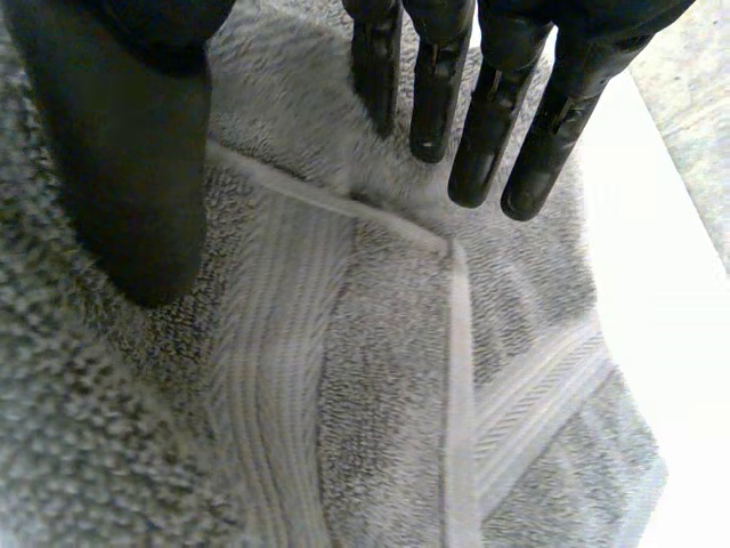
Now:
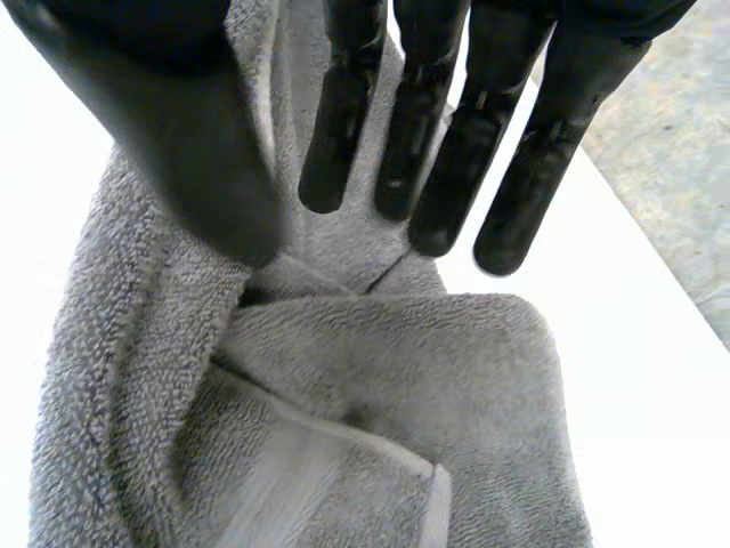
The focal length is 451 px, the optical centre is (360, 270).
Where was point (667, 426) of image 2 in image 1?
[622, 240]
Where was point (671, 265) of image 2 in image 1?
[645, 94]
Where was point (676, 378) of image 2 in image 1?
[635, 199]
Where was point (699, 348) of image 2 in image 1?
[659, 177]
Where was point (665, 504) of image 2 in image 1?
[610, 305]
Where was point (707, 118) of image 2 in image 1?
out of view
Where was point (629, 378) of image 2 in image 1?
[592, 192]
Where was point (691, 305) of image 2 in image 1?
[658, 137]
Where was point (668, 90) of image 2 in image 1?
out of view
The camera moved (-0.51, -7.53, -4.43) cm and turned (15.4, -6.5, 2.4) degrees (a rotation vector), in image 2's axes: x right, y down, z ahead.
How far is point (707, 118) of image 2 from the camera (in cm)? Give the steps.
Match in image 1: out of view, so can't triangulate
Depth by eye ≈ 54.9 cm
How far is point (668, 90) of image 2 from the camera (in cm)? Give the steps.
Match in image 1: out of view, so can't triangulate
Depth by eye ≈ 59.1 cm
